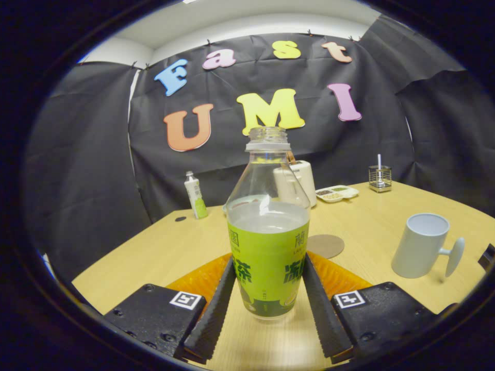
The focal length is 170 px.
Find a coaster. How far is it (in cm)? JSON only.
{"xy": [324, 245], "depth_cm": 30.4}
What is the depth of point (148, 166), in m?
0.747
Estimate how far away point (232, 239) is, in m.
0.112
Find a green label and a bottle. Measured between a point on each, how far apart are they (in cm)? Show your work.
Green label: at (267, 253), depth ~ 10.1 cm
Bottle: at (267, 205), depth ~ 10.4 cm
Offset in the image plane ~ 3.6 cm
Depth offset = 10.4 - 10.1 = 0.3 cm
Total distance = sqrt(offset in the image plane**2 + depth offset**2) = sqrt(3.6**2 + 0.3**2) = 3.6 cm
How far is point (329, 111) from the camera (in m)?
0.763
